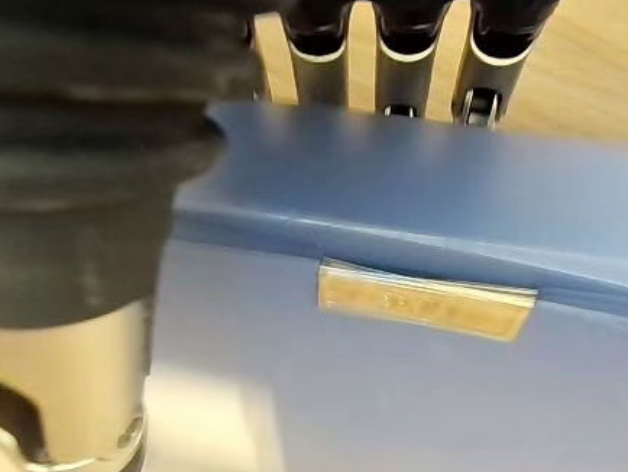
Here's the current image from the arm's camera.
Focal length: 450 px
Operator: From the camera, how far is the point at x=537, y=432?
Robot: Somewhere near 12.6 centimetres.
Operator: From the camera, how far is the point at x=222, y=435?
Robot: Somewhere near 15.3 centimetres.
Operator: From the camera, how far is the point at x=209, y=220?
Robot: Somewhere near 10.5 centimetres.
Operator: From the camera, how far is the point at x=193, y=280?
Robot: Somewhere near 11.6 centimetres.
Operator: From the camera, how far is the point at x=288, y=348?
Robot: Somewhere near 11.6 centimetres.
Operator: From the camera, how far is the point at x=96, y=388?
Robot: Somewhere near 6.9 centimetres.
